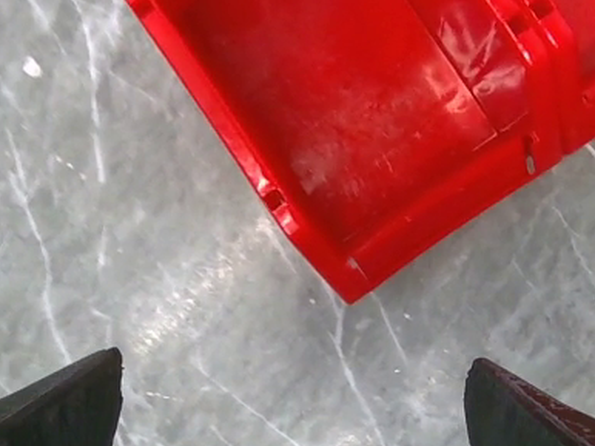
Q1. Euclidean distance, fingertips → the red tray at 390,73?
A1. around 8.0 inches

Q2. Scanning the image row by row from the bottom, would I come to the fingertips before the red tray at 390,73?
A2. yes

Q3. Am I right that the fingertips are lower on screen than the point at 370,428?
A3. no

